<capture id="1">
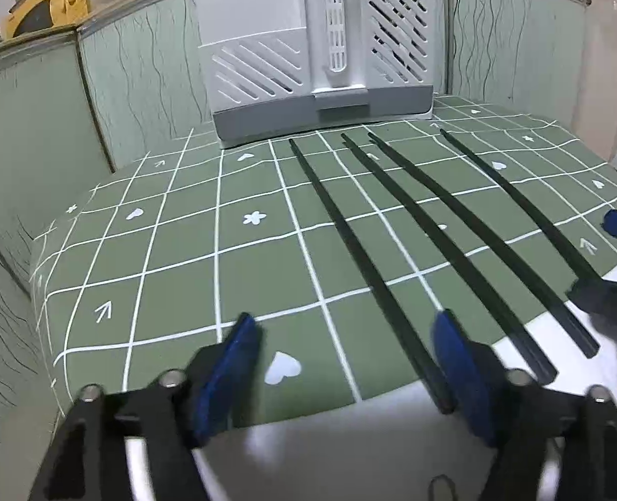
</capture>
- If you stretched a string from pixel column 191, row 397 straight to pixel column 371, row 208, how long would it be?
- 14.5 centimeters
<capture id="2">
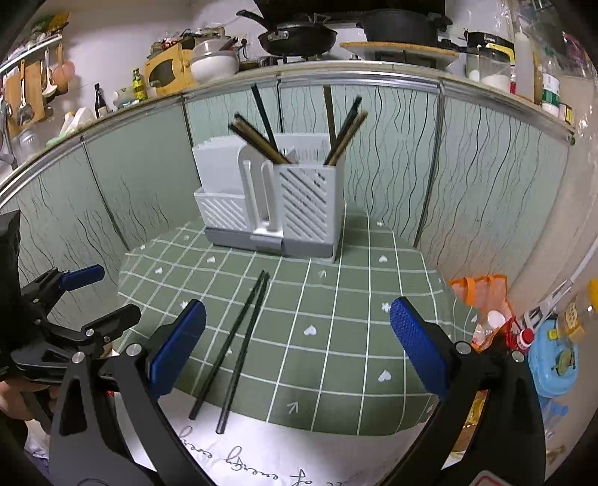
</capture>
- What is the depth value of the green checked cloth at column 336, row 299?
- 30.9 centimeters
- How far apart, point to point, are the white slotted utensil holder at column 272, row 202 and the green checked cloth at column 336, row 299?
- 16.6 centimeters
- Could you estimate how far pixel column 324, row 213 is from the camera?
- 31.1 centimeters
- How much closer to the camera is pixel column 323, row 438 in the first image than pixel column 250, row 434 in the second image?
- 8.3 centimeters
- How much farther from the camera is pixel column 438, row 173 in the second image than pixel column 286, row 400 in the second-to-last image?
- 39.3 centimeters
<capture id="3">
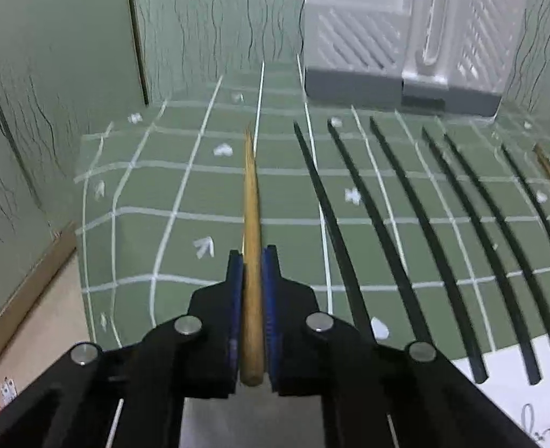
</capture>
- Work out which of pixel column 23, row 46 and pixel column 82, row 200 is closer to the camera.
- pixel column 82, row 200
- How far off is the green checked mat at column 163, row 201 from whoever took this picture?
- 21.8 centimeters
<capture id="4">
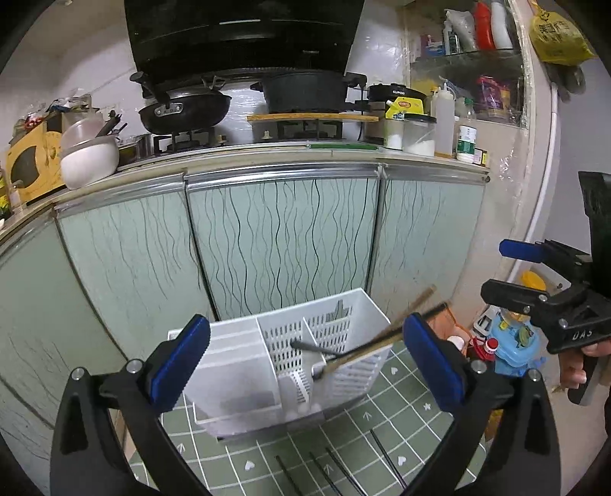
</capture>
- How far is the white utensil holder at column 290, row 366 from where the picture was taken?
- 32.2 centimeters
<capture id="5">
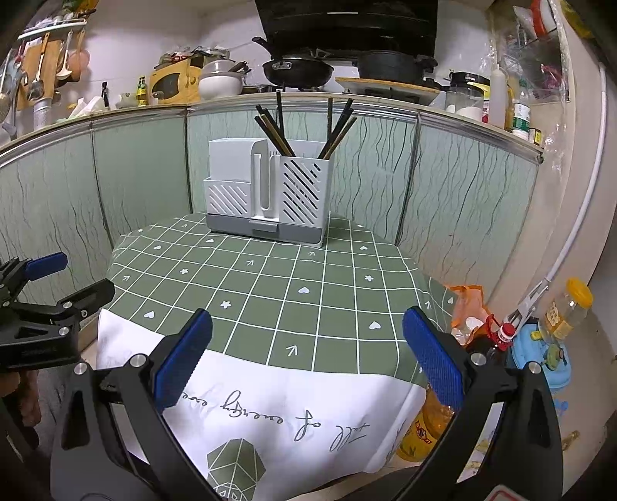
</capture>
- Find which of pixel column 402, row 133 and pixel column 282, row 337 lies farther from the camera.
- pixel column 402, row 133
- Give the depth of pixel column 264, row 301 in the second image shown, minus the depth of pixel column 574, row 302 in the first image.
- 20.7 centimeters
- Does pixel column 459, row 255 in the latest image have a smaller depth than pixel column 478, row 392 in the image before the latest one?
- no
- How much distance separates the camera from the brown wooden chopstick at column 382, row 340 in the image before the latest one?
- 23.8 centimeters
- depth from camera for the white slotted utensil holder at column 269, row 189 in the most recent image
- 40.6 centimeters
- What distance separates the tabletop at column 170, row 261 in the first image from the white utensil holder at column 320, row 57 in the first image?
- 22.8 centimeters
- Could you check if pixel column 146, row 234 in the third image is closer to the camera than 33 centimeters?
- yes
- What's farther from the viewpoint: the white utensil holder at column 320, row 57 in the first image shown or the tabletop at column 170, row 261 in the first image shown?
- the white utensil holder
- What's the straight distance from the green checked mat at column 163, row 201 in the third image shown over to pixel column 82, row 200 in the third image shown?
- 8.8 centimeters
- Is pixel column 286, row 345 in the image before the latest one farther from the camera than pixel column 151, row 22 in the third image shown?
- no
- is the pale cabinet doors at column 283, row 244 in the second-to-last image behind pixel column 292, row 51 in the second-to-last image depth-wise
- no
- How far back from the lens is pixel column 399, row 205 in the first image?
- 18.1 centimeters
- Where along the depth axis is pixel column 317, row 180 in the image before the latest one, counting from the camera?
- 50.5 centimeters
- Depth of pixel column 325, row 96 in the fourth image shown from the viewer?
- 60.2 centimeters
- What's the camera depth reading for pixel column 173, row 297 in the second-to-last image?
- 57.0 centimeters
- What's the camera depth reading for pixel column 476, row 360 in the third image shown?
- 14.7 centimeters
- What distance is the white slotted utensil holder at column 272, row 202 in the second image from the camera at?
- 33.2 centimeters
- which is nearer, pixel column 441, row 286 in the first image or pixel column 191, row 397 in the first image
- pixel column 191, row 397 in the first image
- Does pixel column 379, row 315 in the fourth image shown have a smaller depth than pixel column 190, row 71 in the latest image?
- yes
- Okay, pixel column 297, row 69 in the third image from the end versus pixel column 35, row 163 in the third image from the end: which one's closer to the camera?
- pixel column 297, row 69 in the third image from the end
